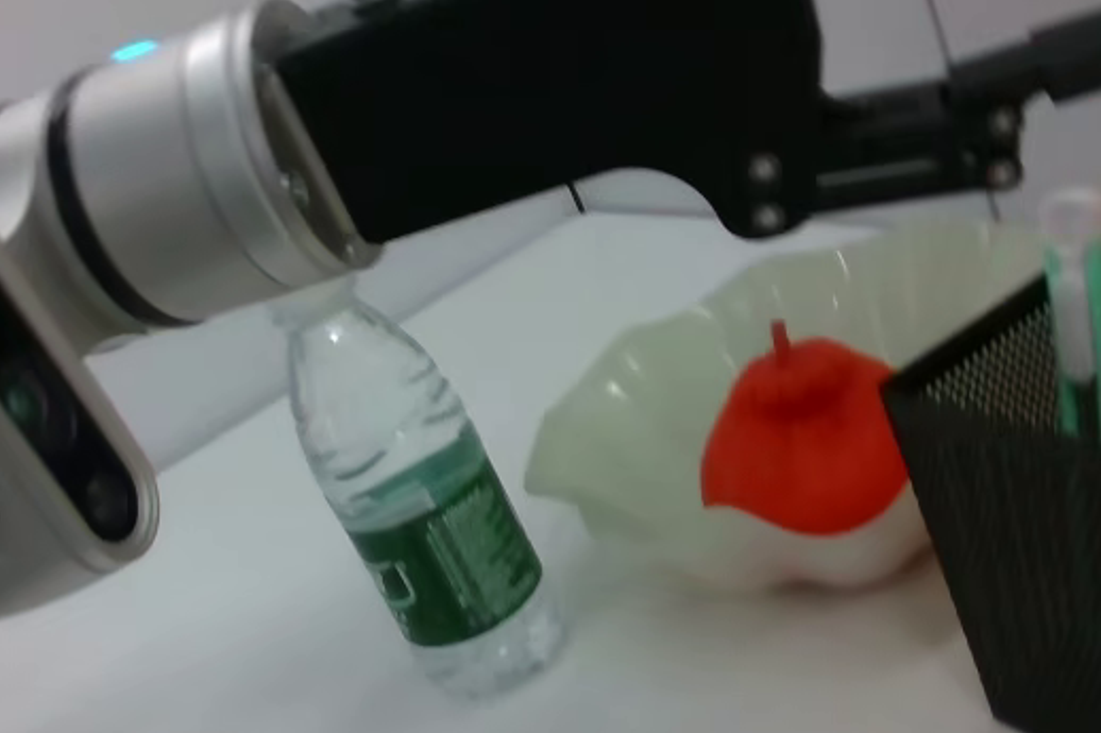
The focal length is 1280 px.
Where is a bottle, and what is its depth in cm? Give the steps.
Position in the image: (392, 447)
Edges: (340, 522), (483, 451)
Apparent size = √((483 - 340)² + (522 - 451)²) = 160 px
Real size ≈ 5.7 cm
Distance from the camera = focal length × real size / apparent size = 1280 × 5.7 / 160 = 45.6 cm
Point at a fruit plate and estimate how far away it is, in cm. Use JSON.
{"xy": [619, 447], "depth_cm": 54.4}
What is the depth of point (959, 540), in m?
0.329
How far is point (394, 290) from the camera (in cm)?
93.6
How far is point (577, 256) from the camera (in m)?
0.893
